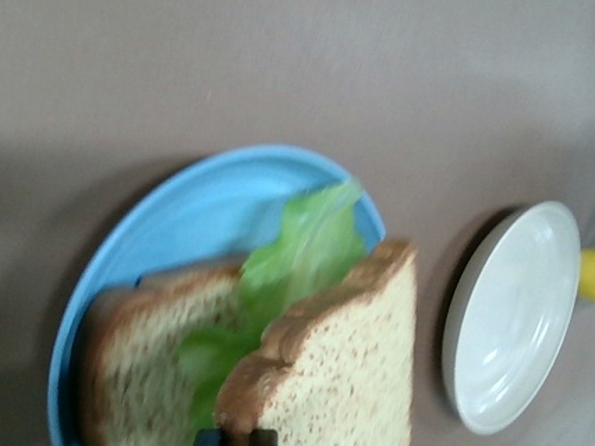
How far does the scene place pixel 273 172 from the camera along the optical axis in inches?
10.68

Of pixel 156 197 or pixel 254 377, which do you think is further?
pixel 156 197

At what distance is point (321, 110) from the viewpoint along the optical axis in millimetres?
297

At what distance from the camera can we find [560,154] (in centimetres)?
50.2

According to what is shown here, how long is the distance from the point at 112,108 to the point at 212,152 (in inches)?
2.08

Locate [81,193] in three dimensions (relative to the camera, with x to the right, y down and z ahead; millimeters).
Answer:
(-88, -12, 217)

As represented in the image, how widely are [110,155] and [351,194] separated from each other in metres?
0.105

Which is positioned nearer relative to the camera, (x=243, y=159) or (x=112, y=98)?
(x=112, y=98)

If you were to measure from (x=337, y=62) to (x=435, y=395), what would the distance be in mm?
282

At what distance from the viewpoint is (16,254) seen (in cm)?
20.4

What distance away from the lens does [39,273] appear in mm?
211

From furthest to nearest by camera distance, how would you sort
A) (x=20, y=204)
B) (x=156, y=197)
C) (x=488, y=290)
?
(x=488, y=290), (x=156, y=197), (x=20, y=204)

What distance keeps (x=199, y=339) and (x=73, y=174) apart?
84 millimetres

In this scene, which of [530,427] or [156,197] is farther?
[530,427]

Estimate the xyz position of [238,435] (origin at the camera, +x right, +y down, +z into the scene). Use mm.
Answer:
(-16, 59, 146)

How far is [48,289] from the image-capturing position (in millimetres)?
215

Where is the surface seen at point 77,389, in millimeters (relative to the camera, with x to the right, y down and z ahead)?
(-93, 70, 219)

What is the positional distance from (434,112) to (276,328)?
9.18 inches

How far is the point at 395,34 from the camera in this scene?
0.324 metres

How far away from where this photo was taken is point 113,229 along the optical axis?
0.229 meters

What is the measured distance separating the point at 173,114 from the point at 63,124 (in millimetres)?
49

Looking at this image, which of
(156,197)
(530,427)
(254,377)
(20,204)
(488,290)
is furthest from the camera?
(530,427)

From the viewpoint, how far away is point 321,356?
178 mm
